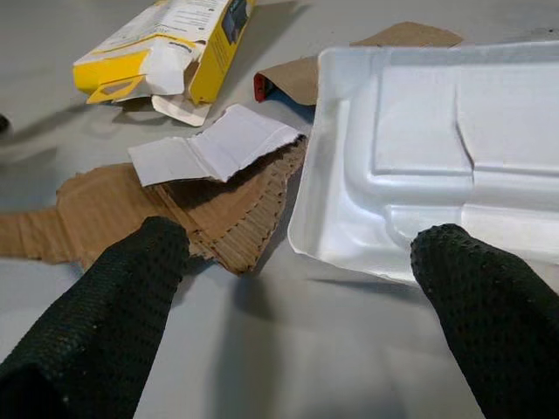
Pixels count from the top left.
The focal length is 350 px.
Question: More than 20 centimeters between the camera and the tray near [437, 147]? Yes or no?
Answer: no

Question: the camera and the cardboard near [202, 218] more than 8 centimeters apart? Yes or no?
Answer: yes

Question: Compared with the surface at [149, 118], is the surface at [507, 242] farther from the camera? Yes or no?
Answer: no

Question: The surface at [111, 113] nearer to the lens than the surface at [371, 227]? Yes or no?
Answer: no

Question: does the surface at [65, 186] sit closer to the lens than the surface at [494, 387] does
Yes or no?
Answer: no

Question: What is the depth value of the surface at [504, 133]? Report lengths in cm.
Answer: 11.9

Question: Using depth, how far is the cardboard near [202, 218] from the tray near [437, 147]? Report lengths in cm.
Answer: 9.5

